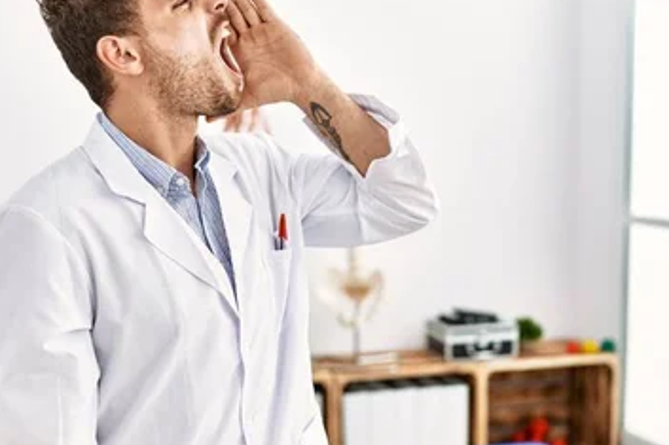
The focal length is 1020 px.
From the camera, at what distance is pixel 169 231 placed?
1.43 meters

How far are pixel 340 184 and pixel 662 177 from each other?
6.66 feet

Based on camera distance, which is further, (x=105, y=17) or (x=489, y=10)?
(x=489, y=10)

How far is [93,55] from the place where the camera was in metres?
1.47

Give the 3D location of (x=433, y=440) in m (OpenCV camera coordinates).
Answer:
(0.33, 0.74, 3.44)

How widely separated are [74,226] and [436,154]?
2470mm

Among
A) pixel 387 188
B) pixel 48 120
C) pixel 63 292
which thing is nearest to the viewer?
pixel 63 292

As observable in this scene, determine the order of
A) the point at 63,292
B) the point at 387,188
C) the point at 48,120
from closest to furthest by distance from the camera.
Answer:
the point at 63,292
the point at 387,188
the point at 48,120

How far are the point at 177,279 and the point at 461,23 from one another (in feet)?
8.30

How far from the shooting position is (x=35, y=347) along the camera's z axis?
1.27 metres

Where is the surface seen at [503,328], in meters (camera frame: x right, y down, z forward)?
(0.58, 0.37, 3.53)

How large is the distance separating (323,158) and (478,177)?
2.07 m

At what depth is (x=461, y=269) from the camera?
377 cm

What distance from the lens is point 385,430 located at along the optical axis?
11.1 feet

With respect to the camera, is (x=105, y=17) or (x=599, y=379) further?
(x=599, y=379)

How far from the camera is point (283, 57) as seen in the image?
1714 millimetres

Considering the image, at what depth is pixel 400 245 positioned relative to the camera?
367 cm

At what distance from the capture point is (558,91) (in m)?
3.85

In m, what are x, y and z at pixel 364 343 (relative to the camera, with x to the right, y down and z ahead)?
(0.11, 0.44, 3.65)

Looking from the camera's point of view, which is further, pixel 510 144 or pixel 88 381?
pixel 510 144

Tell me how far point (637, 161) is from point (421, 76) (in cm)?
81

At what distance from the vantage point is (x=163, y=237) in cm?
142

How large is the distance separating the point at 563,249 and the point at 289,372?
2543 mm
